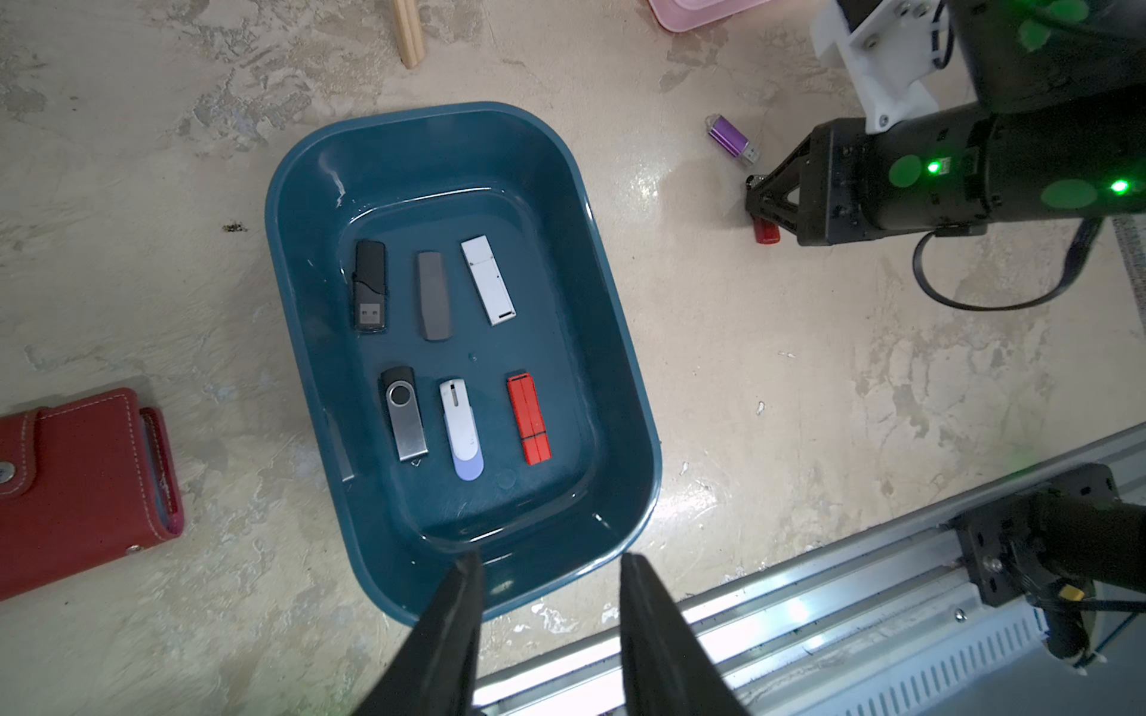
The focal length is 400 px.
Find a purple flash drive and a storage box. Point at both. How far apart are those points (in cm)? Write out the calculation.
Purple flash drive: at (732, 138), depth ≈ 33.3 cm
Storage box: at (290, 259), depth ≈ 19.9 cm
Gap across the image ≈ 30.4 cm
Depth gap = 33.3 - 19.9 = 13.4 cm
Total distance = √(gap across the image² + depth gap²) = √(30.4² + 13.4²) = 33.2 cm
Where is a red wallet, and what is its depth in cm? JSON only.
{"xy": [81, 483], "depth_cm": 19.8}
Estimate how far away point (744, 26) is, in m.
0.358
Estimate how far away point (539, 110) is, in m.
0.303
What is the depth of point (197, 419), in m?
0.229
